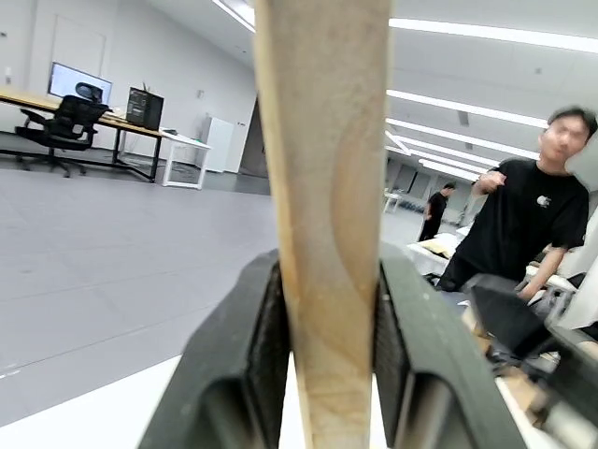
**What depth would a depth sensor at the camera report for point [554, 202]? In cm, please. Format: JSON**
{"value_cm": 124.4}

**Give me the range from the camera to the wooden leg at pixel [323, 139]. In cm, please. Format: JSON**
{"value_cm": 5.9}

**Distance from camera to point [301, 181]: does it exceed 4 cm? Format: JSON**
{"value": true}

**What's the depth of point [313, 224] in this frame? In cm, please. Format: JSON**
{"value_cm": 6.2}

